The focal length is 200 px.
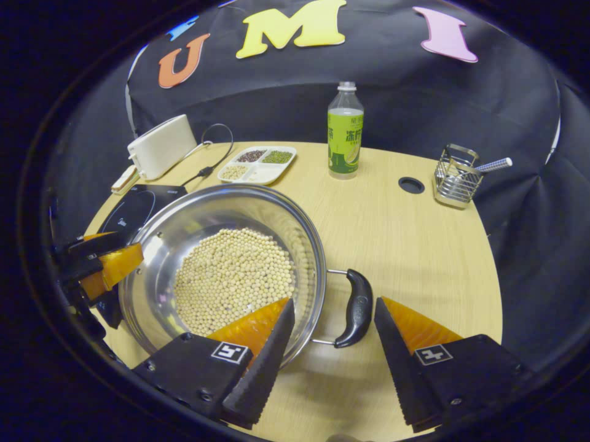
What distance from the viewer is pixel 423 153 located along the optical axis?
1.634ft

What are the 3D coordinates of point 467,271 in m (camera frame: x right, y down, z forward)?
(0.247, 0.085, 0.195)

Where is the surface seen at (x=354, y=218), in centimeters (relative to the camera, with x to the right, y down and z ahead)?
(9.4, -0.4, 30.3)

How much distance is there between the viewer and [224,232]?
0.294m

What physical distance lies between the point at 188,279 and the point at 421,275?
0.332 meters

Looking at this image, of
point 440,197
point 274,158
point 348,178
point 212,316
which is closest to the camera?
point 212,316

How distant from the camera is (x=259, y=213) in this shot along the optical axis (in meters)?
0.270

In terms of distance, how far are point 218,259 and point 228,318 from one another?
9.7 cm

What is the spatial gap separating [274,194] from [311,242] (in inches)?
3.56

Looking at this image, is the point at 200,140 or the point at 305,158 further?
the point at 200,140

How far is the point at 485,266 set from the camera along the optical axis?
18.9 centimetres

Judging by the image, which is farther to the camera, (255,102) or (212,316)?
(255,102)

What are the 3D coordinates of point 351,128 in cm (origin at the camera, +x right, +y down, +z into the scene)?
(8.8, -18.1, 29.1)

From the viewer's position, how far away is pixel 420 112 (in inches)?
15.84

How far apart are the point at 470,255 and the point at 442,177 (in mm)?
173

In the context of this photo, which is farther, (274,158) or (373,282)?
(274,158)

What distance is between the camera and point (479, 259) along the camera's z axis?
20.1 centimetres

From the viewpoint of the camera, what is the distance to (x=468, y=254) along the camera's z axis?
0.213 meters

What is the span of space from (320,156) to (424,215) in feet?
0.952

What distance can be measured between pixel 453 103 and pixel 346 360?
0.708 meters

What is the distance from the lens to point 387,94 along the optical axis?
40.4 cm

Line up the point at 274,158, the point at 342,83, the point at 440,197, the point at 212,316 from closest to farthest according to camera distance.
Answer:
the point at 212,316
the point at 342,83
the point at 440,197
the point at 274,158

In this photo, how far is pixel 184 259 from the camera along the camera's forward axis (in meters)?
0.272
